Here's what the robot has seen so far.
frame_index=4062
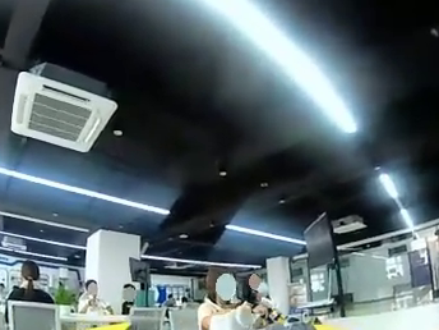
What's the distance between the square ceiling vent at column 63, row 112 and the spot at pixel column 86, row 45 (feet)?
2.1 feet
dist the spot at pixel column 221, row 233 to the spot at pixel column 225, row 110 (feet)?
11.9 feet
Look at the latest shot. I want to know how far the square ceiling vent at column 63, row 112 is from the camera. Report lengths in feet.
6.9 feet
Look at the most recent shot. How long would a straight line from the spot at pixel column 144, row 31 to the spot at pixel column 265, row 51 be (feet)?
3.2 feet
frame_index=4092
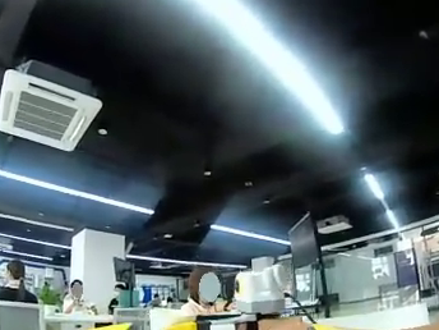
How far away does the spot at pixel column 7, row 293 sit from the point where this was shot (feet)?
4.8 feet
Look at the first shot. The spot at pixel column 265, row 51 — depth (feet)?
6.8 feet
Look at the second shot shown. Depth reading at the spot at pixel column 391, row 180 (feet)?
13.6 feet
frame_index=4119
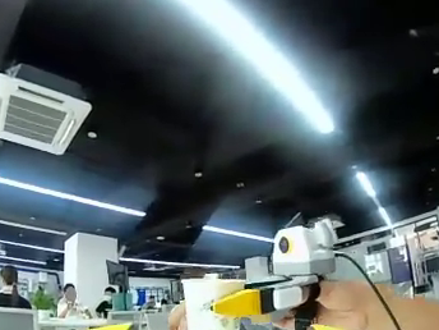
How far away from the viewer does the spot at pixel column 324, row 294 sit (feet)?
0.9 feet
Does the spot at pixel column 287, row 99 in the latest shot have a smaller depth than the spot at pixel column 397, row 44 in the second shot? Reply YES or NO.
NO
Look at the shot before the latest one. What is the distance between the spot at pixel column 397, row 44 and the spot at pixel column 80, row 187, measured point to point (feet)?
14.3 feet
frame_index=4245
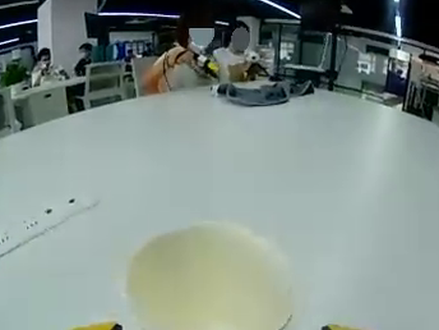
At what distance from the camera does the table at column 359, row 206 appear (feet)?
1.0 feet
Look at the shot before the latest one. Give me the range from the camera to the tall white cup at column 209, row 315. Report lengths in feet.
0.8 feet
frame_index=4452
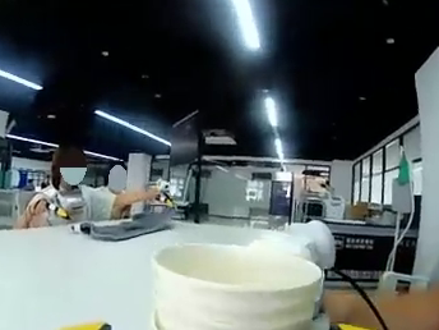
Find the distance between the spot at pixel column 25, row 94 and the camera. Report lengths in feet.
12.5 feet
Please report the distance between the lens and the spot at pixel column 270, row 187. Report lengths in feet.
19.3 feet
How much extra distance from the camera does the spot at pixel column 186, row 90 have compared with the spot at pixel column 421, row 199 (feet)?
6.3 feet
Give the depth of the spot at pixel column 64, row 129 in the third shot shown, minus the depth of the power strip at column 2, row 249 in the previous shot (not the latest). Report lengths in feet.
6.6 feet
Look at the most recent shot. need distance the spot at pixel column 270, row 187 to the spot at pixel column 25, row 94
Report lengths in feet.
17.6 feet
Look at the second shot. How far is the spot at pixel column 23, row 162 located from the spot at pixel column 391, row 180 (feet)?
19.2 feet
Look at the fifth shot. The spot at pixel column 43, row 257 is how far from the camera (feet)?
1.9 feet
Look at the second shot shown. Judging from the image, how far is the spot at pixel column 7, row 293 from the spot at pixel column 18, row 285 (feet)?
0.4 feet
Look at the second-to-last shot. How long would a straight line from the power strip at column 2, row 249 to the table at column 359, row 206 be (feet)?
1.4 feet
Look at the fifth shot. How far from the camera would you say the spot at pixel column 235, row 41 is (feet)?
9.4 feet
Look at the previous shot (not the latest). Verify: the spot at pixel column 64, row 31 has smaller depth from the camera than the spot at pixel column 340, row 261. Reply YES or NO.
NO
